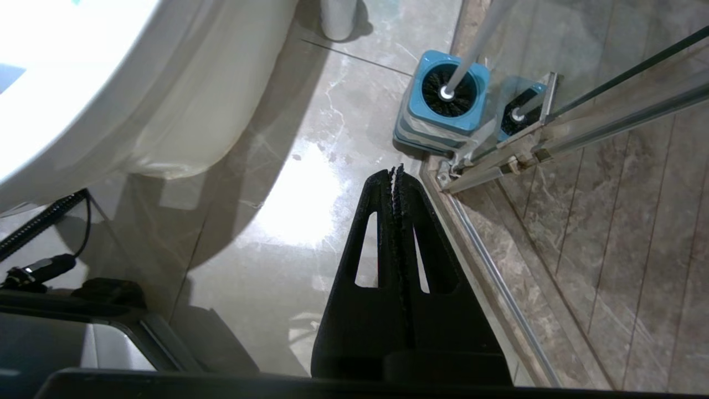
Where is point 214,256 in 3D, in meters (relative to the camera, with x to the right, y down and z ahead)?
(-0.243, 0.097, 0.611)

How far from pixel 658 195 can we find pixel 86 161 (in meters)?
0.871

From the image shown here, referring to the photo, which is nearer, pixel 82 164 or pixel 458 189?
pixel 82 164

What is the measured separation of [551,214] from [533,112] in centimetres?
32.8

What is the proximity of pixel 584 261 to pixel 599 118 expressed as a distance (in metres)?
0.460

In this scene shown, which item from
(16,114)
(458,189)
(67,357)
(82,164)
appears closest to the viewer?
(16,114)

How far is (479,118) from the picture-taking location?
1.586ft

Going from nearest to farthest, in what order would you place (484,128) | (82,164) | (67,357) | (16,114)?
(16,114) < (82,164) < (67,357) < (484,128)

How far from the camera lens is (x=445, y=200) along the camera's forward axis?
60.9 centimetres

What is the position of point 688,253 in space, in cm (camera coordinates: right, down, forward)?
(61.2, 9.8, 64.0)

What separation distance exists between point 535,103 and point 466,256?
12.04 inches

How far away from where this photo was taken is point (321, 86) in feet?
2.168

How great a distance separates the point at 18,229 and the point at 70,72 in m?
0.531

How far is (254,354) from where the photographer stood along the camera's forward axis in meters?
0.592

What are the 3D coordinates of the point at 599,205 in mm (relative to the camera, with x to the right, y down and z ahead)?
(449, 11, 644)

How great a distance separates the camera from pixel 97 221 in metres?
0.612

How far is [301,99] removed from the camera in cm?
65.5

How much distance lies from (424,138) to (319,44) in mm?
291

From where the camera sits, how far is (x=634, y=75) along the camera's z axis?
0.231 metres

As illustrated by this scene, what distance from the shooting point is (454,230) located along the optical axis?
1.962 ft

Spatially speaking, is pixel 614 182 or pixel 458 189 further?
pixel 614 182

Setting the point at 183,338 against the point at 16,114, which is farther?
the point at 183,338

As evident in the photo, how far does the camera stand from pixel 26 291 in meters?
0.447
